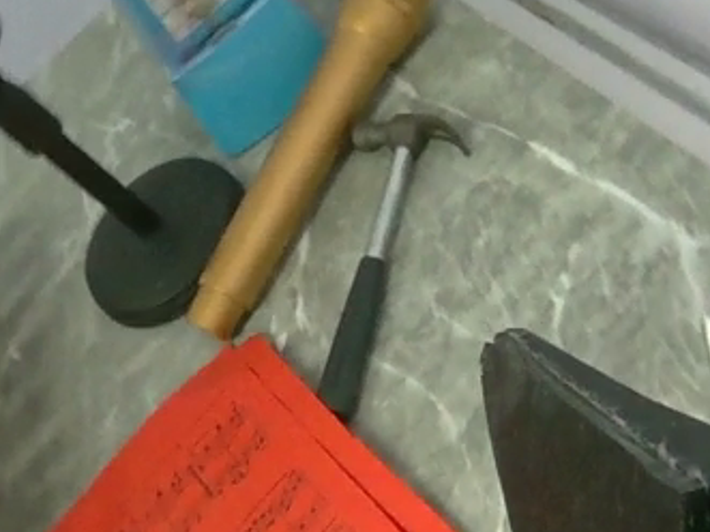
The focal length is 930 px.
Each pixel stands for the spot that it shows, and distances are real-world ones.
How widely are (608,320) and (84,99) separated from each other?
0.434 m

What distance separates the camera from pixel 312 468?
41.5 cm

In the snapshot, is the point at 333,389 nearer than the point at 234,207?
Yes

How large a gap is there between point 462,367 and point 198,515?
140 mm

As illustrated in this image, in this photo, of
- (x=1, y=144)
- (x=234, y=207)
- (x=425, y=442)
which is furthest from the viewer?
(x=1, y=144)

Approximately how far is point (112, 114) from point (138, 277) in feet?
0.574

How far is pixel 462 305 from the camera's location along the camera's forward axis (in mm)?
432

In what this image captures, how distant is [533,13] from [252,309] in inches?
8.62

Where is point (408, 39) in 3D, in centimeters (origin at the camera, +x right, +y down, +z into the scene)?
(2.8, -12.4, 51.2)

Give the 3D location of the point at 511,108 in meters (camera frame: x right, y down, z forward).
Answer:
(0.077, -0.080, 0.478)

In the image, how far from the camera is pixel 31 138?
44.7 cm

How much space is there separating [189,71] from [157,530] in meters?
0.246

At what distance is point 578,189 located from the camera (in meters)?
0.436

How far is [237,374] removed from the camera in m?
0.460

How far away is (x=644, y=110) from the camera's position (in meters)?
0.442

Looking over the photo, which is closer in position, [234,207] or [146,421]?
[146,421]

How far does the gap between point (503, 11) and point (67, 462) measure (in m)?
0.343

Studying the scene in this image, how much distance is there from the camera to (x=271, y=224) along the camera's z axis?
47.8 cm

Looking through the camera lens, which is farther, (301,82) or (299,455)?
(301,82)

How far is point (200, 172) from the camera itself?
1.766 ft

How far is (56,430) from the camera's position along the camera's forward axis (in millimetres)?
510

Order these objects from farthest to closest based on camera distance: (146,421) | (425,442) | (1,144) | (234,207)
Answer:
(1,144) → (234,207) → (146,421) → (425,442)

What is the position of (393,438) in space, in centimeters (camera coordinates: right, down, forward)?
(1.5, 7.5, 41.3)
